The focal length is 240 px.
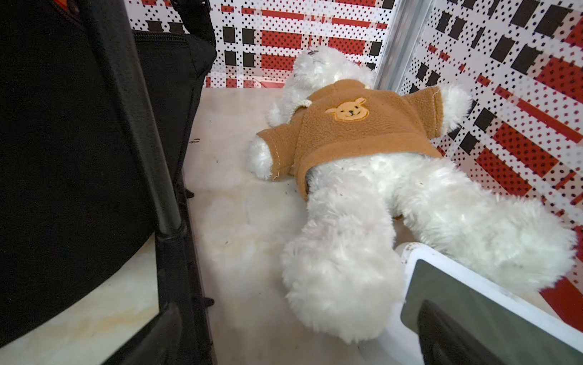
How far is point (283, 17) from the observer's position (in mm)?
387

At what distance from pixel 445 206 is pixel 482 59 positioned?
0.235 m

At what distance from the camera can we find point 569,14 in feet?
0.705

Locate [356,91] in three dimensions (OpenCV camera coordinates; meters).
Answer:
(0.065, -0.084, 0.239)

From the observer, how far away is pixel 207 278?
185 millimetres

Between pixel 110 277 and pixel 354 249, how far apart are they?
0.180 m

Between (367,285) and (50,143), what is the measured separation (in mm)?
178

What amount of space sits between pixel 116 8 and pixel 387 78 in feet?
1.474

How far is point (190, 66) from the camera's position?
0.212 metres

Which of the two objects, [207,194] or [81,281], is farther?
[207,194]

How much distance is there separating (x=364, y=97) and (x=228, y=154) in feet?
0.528

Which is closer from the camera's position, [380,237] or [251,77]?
[380,237]

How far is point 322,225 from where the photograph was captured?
143 millimetres

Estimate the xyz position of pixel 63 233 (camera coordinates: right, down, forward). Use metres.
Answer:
(-0.138, 0.029, 0.147)

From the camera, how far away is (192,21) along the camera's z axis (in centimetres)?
21.0

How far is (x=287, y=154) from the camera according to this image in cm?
22.6

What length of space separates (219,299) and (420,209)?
0.530 feet

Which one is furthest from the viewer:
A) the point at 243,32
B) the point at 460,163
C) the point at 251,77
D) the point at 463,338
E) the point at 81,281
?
the point at 251,77

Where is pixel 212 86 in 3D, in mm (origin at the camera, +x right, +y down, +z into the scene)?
(-142, -163, 438)

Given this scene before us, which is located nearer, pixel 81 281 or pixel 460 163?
pixel 81 281

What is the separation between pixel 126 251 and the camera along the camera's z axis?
18.1cm

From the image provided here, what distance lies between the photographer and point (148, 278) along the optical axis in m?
0.183

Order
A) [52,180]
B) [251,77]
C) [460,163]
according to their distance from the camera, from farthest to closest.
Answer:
[251,77], [460,163], [52,180]
